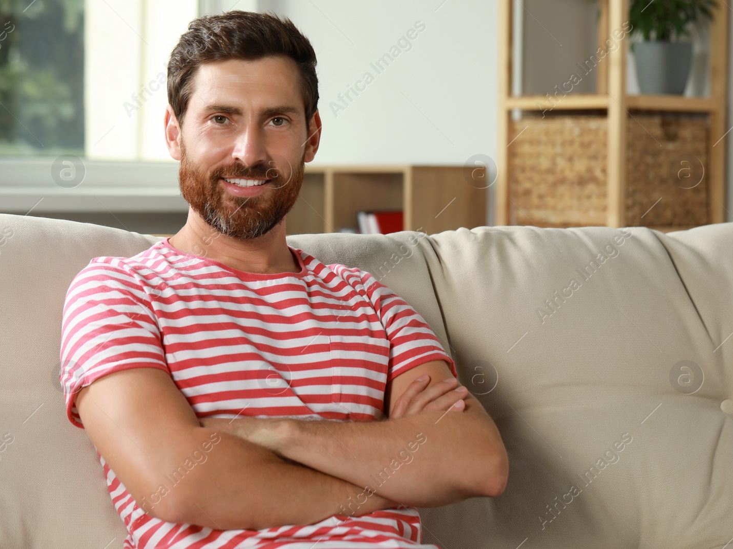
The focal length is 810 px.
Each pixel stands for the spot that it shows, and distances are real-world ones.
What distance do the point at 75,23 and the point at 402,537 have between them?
2646 millimetres

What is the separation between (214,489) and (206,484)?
11mm

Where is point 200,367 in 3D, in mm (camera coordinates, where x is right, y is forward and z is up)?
(-218, 1062, -122)

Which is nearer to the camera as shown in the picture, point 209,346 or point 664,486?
point 209,346

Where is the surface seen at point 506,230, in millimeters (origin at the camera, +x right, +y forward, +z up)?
(279, 1603, 88)

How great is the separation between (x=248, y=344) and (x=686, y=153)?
2.03m

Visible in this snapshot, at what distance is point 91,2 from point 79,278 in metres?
2.30

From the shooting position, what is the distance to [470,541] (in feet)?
4.13

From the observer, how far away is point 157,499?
934 millimetres

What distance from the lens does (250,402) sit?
1071 millimetres

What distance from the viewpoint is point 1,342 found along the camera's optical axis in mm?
1134

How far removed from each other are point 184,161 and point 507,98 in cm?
164

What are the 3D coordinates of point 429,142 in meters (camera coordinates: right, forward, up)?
(0.25, 3.24, 0.53)

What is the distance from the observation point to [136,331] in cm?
103

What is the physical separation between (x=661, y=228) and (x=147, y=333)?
2015mm

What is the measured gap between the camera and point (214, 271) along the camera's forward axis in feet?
3.87

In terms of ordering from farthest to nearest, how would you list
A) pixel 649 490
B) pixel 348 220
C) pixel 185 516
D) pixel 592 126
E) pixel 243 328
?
pixel 348 220, pixel 592 126, pixel 649 490, pixel 243 328, pixel 185 516

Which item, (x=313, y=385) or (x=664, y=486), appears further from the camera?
(x=664, y=486)

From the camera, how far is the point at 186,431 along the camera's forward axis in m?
0.96

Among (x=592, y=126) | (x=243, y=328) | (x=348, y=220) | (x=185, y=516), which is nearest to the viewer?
(x=185, y=516)

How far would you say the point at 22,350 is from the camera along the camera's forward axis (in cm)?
114

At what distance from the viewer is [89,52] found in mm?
3105
